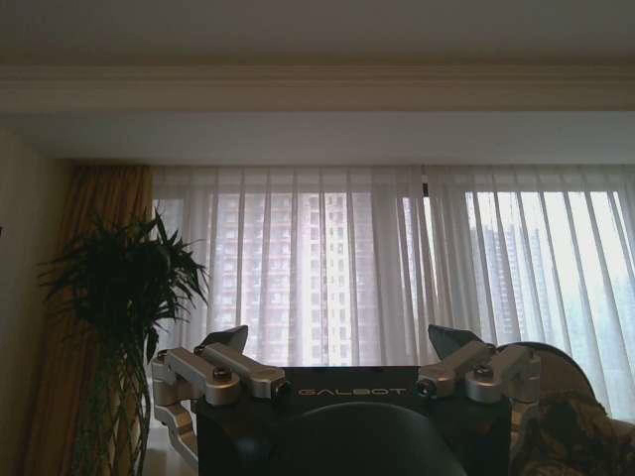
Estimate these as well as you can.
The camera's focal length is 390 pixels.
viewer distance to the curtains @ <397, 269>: 2.69 m
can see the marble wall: false
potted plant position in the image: <124, 289>
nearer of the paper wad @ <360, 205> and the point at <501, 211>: not in this picture
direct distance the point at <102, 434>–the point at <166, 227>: 1.33 m
